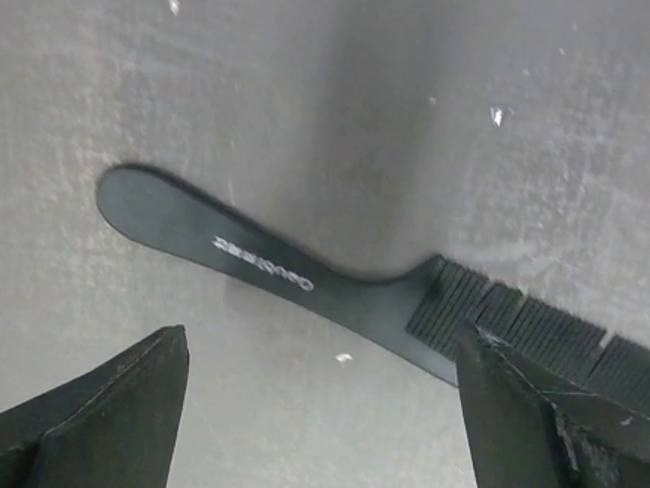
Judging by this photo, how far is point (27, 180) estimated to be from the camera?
160 mm

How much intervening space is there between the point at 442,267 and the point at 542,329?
0.036 m

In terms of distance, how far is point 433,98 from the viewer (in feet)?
0.488

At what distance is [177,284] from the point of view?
17.0cm

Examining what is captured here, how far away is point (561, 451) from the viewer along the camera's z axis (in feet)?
0.286

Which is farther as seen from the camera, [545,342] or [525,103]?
[545,342]

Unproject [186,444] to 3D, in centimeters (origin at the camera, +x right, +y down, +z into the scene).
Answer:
(-4.6, 6.7, 19.0)

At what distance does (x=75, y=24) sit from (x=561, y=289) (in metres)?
0.148

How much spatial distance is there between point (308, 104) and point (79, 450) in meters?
0.098

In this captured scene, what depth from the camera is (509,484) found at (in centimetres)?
11.1

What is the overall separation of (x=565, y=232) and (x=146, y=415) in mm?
117

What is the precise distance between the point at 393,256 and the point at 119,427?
8.8 centimetres

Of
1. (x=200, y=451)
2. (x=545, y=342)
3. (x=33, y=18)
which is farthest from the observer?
(x=200, y=451)

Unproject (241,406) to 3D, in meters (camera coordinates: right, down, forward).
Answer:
(-0.027, 0.052, 0.184)

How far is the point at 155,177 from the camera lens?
0.157 metres

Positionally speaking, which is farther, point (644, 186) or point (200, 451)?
point (200, 451)

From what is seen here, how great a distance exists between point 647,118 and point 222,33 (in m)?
0.109

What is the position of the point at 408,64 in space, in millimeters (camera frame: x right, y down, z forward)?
(21, -44, 146)

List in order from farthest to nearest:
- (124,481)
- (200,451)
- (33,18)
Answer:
(200,451) > (33,18) > (124,481)

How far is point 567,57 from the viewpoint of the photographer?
144 mm

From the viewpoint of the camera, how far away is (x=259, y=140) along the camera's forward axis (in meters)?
0.154

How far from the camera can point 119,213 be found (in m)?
0.162

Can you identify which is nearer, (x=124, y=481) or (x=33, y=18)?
(x=124, y=481)
